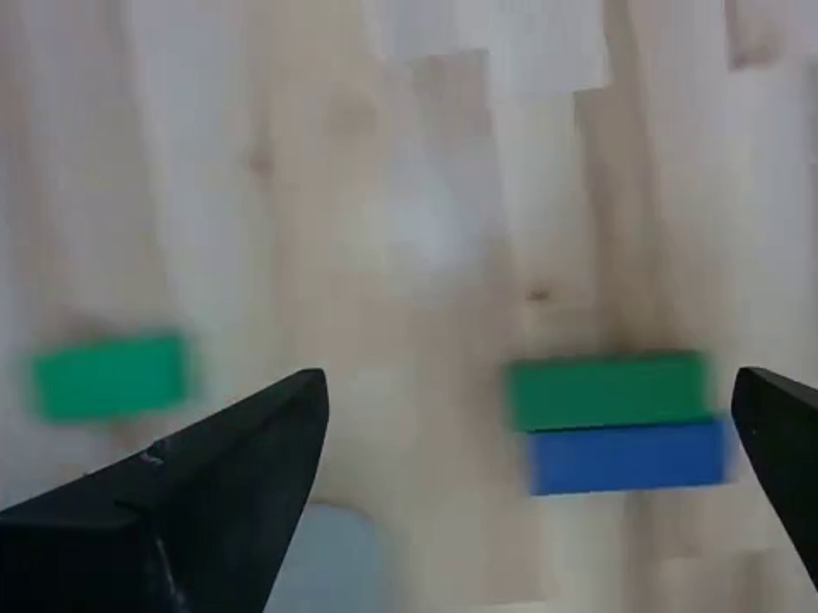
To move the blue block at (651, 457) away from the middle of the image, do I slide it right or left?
right

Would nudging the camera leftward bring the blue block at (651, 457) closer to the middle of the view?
no

